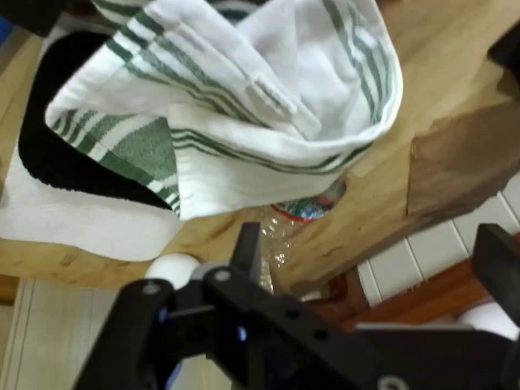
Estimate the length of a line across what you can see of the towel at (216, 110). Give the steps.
True size ~ 22.3 cm
Edges: (46, 110), (397, 110)
Size in pixels = 397 - 46 = 351 px
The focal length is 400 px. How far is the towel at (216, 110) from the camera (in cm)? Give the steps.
Depth = focal length * true size / size in pixels = 400 * 22.3 / 351 = 25.4 cm
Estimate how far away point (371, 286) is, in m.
0.684
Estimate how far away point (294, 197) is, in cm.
34.7
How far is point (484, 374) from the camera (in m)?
0.082
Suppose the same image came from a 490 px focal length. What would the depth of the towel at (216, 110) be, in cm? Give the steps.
Depth = focal length * true size / size in pixels = 490 * 22.3 / 351 = 31.1 cm
